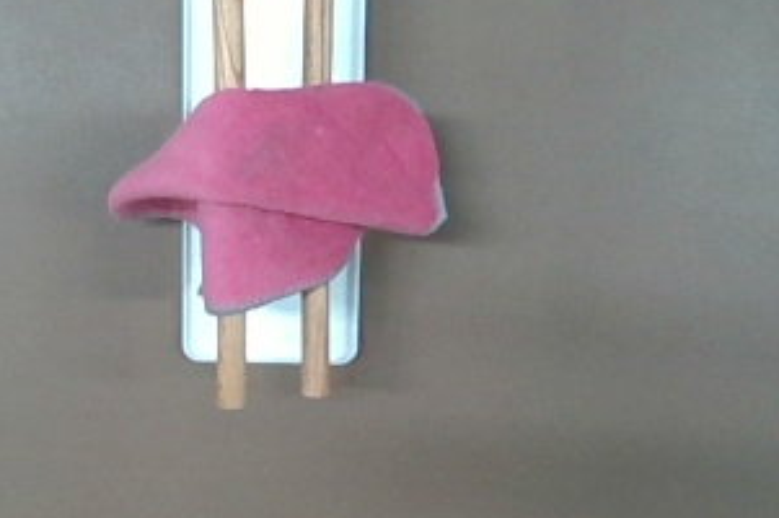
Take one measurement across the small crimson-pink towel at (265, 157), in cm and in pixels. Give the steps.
Real span ~ 10.4 cm
Opposite edges: (233, 90), (323, 280)
Span in pixels = sqrt((323 - 233)**2 + (280 - 90)**2) = 210 px
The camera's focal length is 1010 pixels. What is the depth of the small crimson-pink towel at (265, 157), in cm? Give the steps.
Distance from the camera = focal length * real span / span in pixels = 1010 * 10.4 / 210 = 50.0 cm
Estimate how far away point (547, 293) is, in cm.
60.5
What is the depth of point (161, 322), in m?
0.621
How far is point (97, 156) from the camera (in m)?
0.610
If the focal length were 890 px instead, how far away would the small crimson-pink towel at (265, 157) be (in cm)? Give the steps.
Distance from the camera = focal length * real span / span in pixels = 890 * 10.4 / 210 = 44.1 cm
